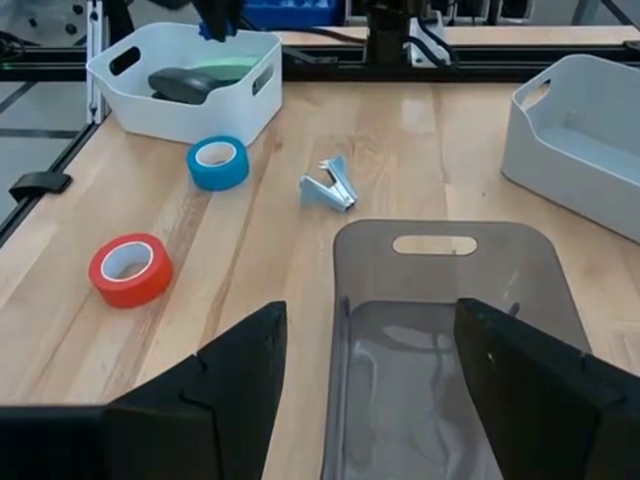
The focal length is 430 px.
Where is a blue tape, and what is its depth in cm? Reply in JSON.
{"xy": [218, 178], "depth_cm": 43.7}
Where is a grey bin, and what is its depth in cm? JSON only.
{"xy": [630, 146], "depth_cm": 44.8}
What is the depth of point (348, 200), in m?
0.412
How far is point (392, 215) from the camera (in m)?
0.412
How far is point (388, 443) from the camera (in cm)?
27.2
